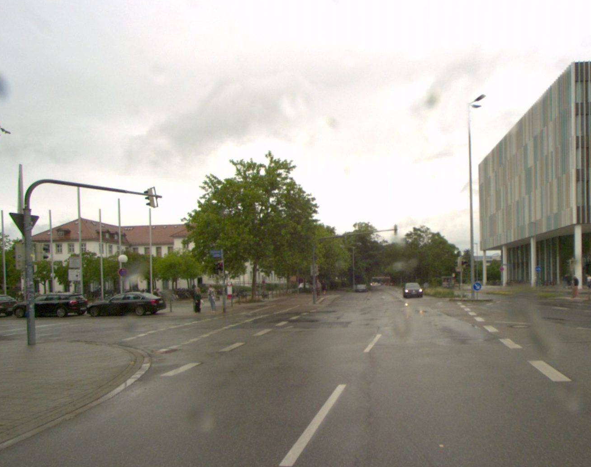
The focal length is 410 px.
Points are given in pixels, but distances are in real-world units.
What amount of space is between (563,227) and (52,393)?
194 feet

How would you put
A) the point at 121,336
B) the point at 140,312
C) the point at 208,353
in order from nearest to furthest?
1. the point at 208,353
2. the point at 121,336
3. the point at 140,312

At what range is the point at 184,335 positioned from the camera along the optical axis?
14861 millimetres

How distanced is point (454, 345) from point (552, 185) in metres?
55.9

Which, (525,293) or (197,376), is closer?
(197,376)

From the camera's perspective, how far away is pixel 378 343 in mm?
10873

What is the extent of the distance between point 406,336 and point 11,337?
49.6 feet

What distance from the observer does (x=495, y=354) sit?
8.31m

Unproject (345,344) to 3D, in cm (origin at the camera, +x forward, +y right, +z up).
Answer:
(1083, 139, -302)

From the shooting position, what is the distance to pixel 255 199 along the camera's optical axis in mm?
32349

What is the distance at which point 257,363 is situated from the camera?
29.8ft

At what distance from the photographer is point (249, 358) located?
986 cm

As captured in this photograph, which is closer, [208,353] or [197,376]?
[197,376]

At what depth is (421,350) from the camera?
9051mm

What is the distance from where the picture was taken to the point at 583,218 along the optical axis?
47.0 metres

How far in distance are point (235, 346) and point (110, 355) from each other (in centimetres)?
322

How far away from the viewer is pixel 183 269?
49.0 metres

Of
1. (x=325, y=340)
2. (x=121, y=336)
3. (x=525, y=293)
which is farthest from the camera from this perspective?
(x=525, y=293)

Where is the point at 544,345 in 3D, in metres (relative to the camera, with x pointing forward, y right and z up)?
(8.70, 5.85, -2.60)

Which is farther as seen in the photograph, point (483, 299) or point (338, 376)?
point (483, 299)

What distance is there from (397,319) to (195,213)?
21.7 metres

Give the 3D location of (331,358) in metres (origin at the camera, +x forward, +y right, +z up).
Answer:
(9.09, 0.86, -2.85)

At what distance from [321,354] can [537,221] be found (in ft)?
202
